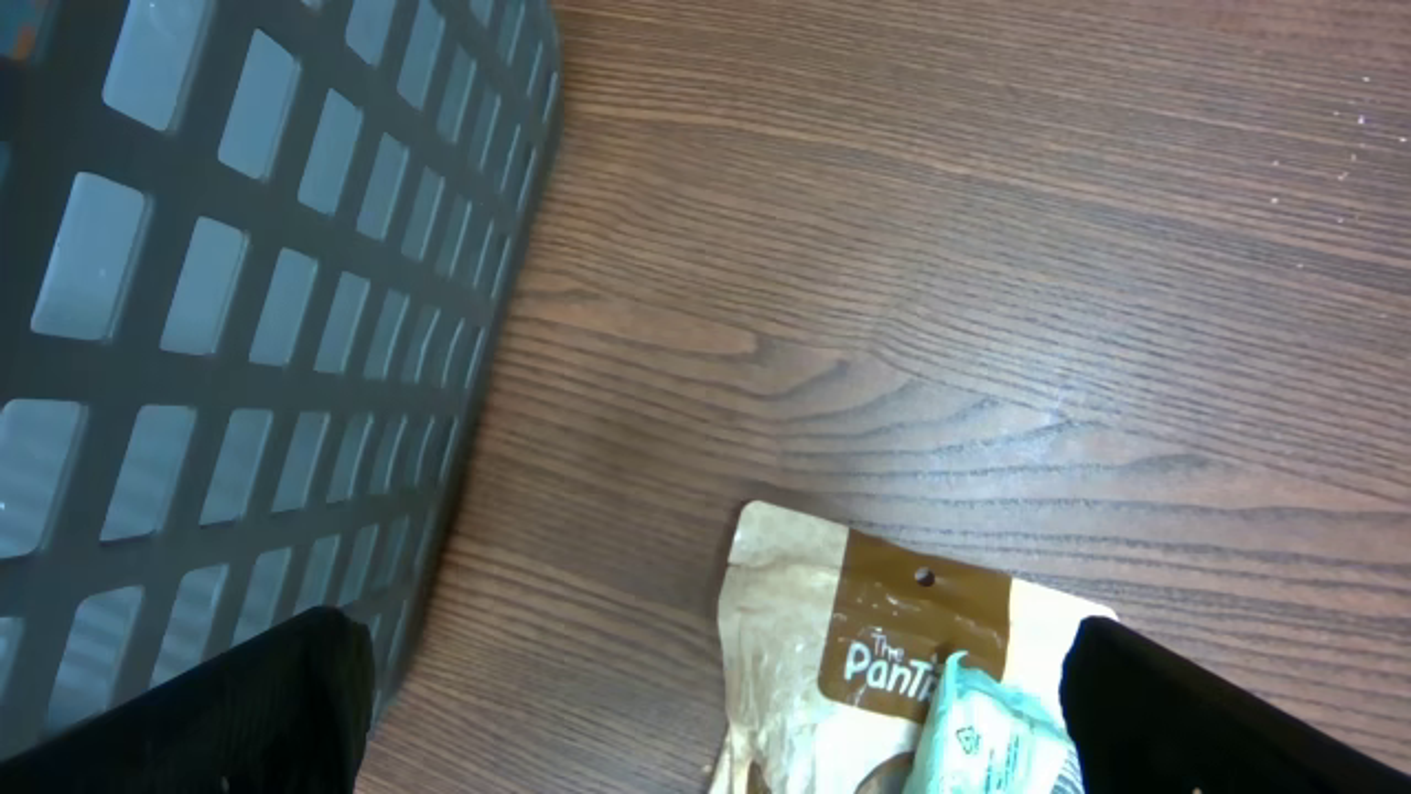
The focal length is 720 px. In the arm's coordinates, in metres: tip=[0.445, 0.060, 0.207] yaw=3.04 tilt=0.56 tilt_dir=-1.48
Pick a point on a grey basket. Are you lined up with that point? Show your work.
Grey basket: at (276, 155)
Where the gripper would land: (761, 526)
Offset right in the image ≈ -0.090 m
Offset up in the image ≈ 0.086 m
Image right, in the arm's axes = (cos(yaw), sin(yaw)) = (cos(3.04), sin(3.04)) = (-0.995, 0.101)
Image up, in the arm's axes = (-sin(yaw), cos(yaw)) = (-0.101, -0.995)
Move = offset right · image right + offset up · image up = -0.090 · (-0.995, 0.101) + 0.086 · (-0.101, -0.995) = (0.081, -0.095) m
Goal = tip + move = (0.445, 0.060) + (0.081, -0.095) = (0.526, -0.035) m
Distance to move = √(0.081² + (-0.095)²) = 0.125 m
Lined up (within 0.02 m)? 0.125 ≥ 0.02, so no
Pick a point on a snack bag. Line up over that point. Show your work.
Snack bag: at (849, 609)
Where the gripper would land: (761, 526)
Offset right in the image ≈ 0.035 m
Offset up in the image ≈ -0.030 m
Image right, in the arm's axes = (cos(yaw), sin(yaw)) = (cos(3.04), sin(3.04)) = (-0.995, 0.101)
Image up, in the arm's axes = (-sin(yaw), cos(yaw)) = (-0.101, -0.995)
Move = offset right · image right + offset up · image up = 0.035 · (-0.995, 0.101) + (-0.030) · (-0.101, -0.995) = (-0.032, 0.033) m
Goal = tip + move = (0.445, 0.060) + (-0.032, 0.033) = (0.413, 0.093) m
Distance to move = √((-0.032)² + 0.033²) = 0.046 m
Lined up already (within 0.02 m)? 0.046 ≥ 0.02, so no
